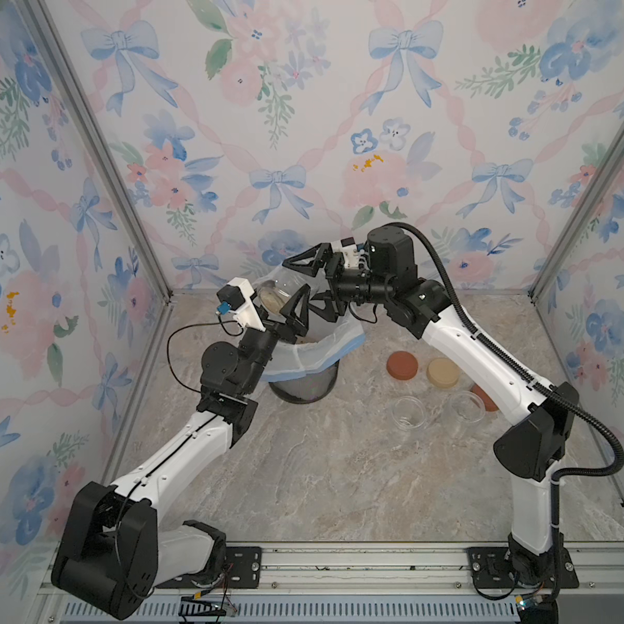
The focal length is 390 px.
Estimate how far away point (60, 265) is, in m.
0.781
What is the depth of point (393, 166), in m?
0.950
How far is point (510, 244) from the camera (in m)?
1.131
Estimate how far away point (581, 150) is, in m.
0.923
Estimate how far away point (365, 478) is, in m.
0.871
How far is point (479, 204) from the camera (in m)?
1.035
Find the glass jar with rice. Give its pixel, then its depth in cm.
(405, 412), 95.9 cm
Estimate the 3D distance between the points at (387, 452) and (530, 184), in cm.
76.5
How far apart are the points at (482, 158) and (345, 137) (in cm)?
33.9
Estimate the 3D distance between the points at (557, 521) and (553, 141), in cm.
81.9
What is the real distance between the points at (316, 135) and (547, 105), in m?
0.511
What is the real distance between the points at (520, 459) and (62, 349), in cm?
84.8
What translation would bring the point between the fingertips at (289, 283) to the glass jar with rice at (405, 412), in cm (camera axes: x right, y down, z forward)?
26.1, 28.4, 26.1
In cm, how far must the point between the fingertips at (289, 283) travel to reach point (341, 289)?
10.1
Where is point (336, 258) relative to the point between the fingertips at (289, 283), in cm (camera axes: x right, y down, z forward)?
8.4, -3.7, -4.4
